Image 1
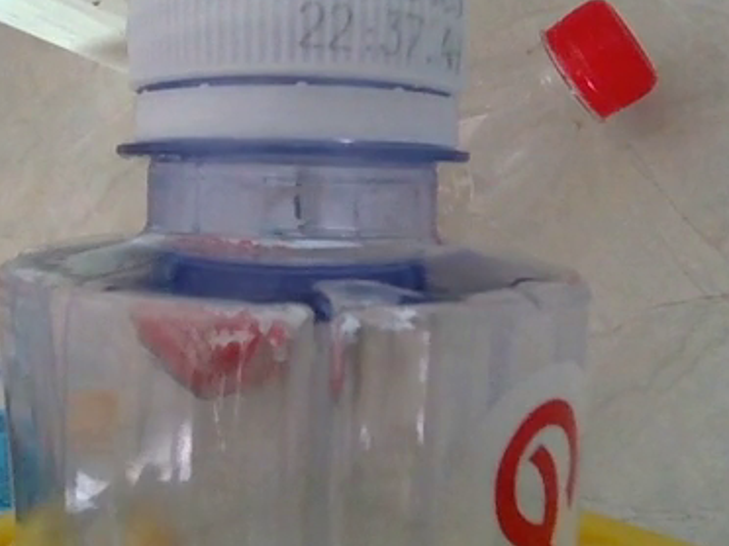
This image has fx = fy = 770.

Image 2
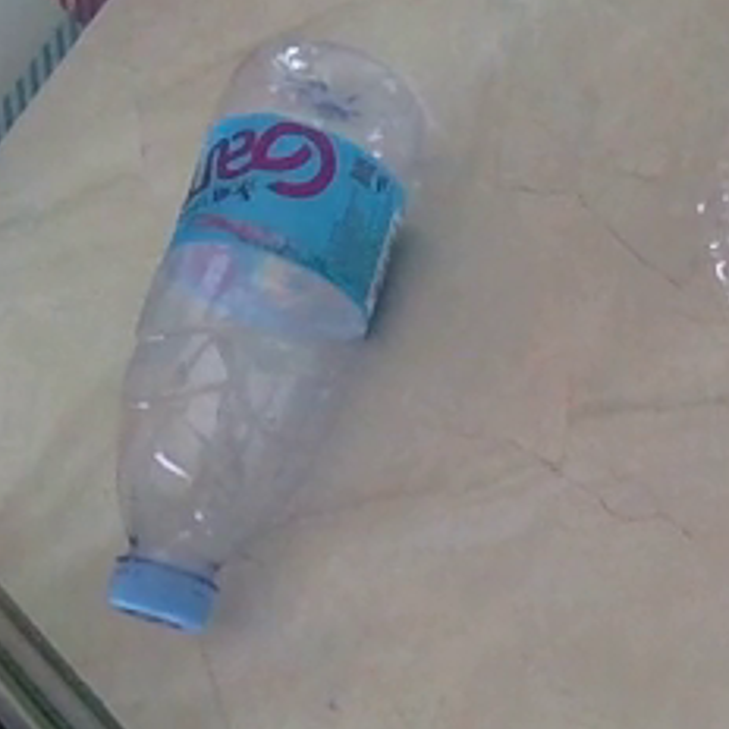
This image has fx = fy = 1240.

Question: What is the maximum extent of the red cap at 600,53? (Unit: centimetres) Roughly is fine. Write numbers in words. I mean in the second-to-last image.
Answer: Three centimetres

